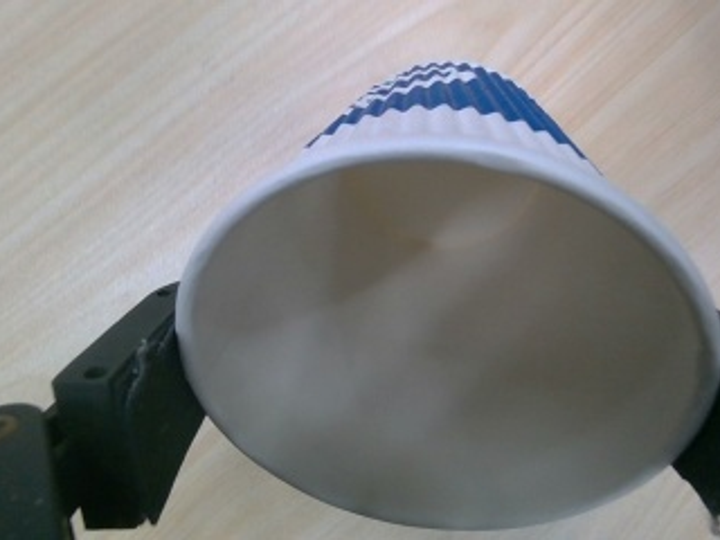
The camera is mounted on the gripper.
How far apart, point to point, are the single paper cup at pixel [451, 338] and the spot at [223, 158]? about 121 millimetres
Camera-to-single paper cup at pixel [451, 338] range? about 102 millimetres
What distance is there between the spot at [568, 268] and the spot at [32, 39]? about 201 millimetres
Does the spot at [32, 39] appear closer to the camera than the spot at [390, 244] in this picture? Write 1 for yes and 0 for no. 0
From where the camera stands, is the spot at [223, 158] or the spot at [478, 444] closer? the spot at [478, 444]
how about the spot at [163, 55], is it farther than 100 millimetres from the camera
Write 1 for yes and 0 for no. 1
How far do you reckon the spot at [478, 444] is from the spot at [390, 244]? about 56 millimetres
